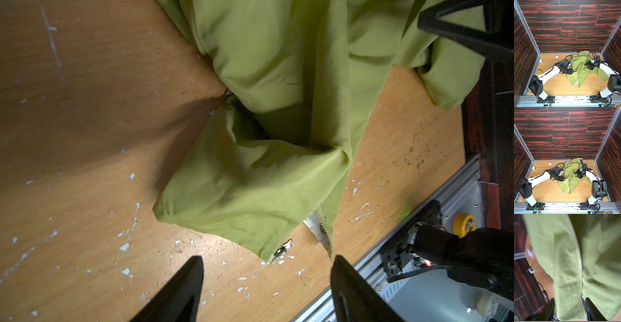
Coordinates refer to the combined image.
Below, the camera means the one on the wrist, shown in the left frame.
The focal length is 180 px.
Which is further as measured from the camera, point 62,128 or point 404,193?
point 404,193

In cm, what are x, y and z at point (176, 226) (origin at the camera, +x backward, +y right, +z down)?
(-20.5, -10.1, 6.6)

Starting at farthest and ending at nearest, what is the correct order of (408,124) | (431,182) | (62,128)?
(431,182) > (408,124) > (62,128)

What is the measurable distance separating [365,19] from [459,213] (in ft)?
1.74

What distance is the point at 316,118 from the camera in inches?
6.06

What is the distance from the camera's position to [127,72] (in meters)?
0.17

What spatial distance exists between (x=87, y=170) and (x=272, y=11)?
0.22 m

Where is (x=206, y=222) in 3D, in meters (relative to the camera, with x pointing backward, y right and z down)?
(-0.167, -0.055, 0.050)

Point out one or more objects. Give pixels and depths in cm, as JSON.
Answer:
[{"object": "green zipper teeth", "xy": [324, 225], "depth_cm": 27.0}]

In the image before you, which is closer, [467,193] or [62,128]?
[62,128]

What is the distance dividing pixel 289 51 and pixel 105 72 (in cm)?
17.3

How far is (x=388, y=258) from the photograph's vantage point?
35.2cm

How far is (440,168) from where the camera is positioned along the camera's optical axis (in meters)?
0.42

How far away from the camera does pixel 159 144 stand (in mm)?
190

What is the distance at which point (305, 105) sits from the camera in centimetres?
18.0

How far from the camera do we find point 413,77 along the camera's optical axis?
0.35 metres

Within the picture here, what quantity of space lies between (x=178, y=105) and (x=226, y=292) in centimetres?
22.6

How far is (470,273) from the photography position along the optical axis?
0.917 feet
